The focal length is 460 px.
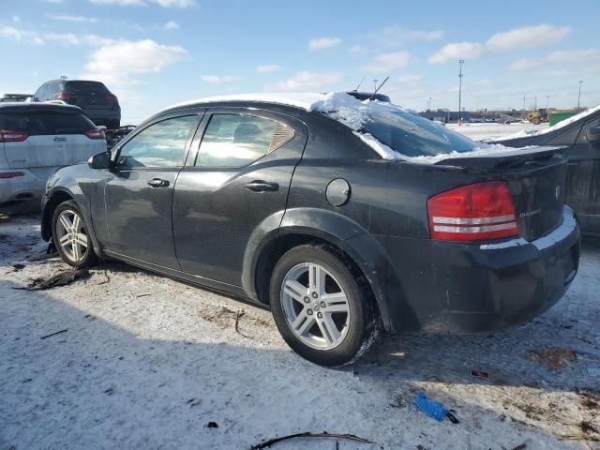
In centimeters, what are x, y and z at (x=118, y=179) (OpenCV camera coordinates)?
(-155, -39, 394)

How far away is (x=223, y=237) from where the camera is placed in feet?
10.4

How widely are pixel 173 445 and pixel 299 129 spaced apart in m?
1.89

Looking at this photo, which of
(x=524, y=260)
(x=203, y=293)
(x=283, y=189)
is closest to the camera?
(x=524, y=260)

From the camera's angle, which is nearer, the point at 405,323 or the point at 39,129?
the point at 405,323

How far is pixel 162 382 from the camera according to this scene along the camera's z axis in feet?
8.62

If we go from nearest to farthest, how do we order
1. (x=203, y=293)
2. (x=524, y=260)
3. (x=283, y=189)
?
(x=524, y=260), (x=283, y=189), (x=203, y=293)

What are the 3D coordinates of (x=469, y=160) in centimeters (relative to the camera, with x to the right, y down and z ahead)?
(87, -33, 237)

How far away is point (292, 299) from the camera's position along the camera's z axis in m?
2.90

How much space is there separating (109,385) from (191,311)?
106cm

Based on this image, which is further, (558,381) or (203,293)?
(203,293)

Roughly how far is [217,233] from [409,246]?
4.58 ft

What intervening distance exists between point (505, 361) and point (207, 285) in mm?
2073

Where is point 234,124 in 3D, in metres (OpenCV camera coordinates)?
(-0.46, -0.71, 3.27)

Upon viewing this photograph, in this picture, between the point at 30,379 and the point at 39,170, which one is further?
the point at 39,170

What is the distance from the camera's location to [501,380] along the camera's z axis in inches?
103

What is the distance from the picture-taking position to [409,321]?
8.09 ft

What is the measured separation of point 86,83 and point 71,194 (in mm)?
10591

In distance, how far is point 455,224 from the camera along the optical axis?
228 cm

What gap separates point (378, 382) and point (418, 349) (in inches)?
20.5

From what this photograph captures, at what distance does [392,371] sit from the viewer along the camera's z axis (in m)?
2.75

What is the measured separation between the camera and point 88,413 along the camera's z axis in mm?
2357

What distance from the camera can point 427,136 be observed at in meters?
3.20
